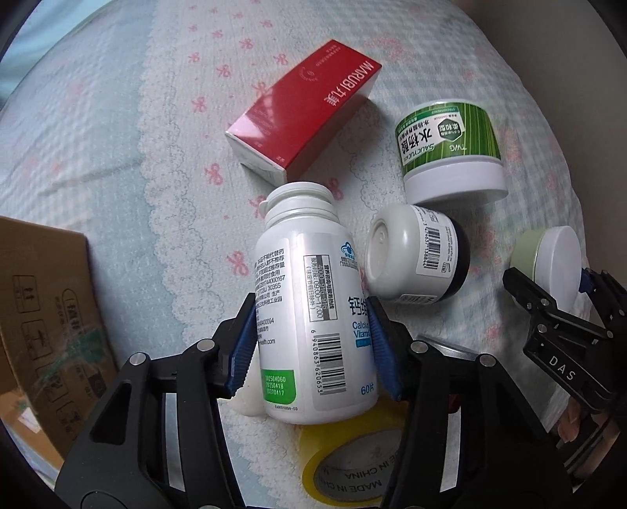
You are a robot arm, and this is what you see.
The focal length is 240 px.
* **tall white pill bottle pixel:** (310, 297)
* **depth order the surface at (129, 304) vs the surface at (337, 230) - farther:** the surface at (129, 304)
* **real distance the surface at (304, 212) to the surface at (457, 198):** 8.4 cm
